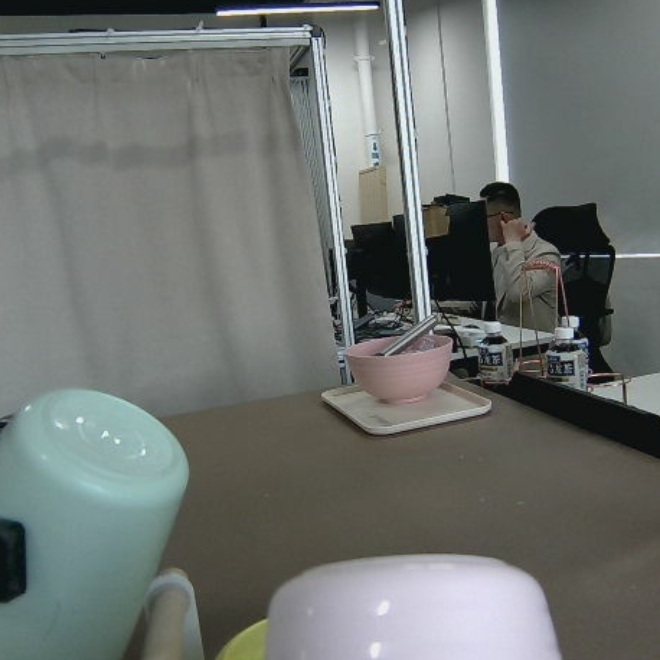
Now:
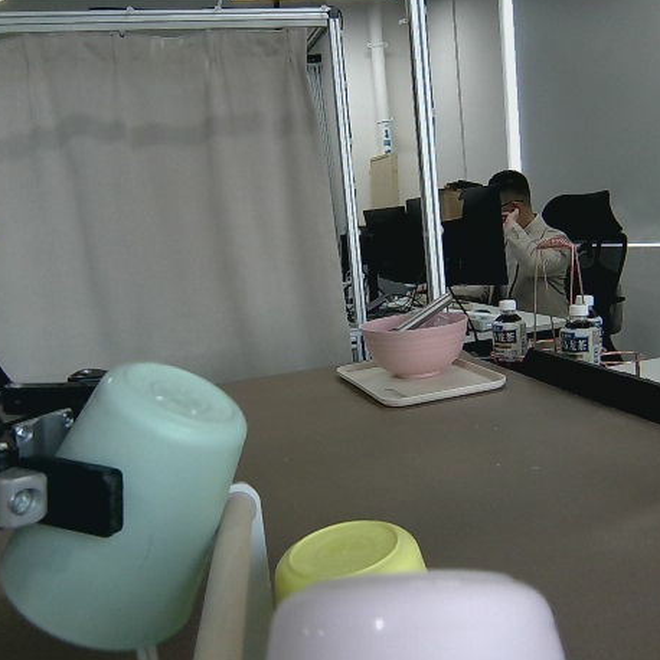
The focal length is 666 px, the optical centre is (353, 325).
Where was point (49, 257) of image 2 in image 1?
[31, 281]
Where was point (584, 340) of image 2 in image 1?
[570, 364]
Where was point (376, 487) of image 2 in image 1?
[357, 527]
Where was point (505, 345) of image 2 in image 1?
[491, 367]
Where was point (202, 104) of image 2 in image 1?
[185, 124]
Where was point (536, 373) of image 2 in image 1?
[523, 398]
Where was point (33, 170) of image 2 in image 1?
[14, 194]
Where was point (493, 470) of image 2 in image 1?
[477, 506]
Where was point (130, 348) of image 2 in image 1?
[114, 371]
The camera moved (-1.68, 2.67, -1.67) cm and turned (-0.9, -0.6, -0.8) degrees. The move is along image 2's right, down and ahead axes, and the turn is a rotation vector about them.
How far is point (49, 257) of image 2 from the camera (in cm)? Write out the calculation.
Match in image 1: (31, 281)
Lens distortion: small
Corrected for the turn = (31, 281) rotated by (0.9, 0.6, 0.8) degrees = (40, 266)
Disparity in x = 40 - 49 = -9 px, too small to triangulate
Estimated depth ≈ 180.6 cm
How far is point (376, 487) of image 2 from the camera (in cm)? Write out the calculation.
Match in image 1: (357, 527)
Lens distortion: small
Corrected for the turn = (357, 527) rotated by (0.9, 0.6, 0.8) degrees = (361, 516)
Disparity in y = 516 - 487 = 29 px
Pixels from centre = 516 - 325 = 191 px
Depth = (focal length × move down - pixels from centre × move ahead) / disparity = (666 × 2.67 - 191 × (-1.67)) / 29 = (1778.22 - (-318.97)) / 29 = 2097.19 / 29 = 72.3 cm
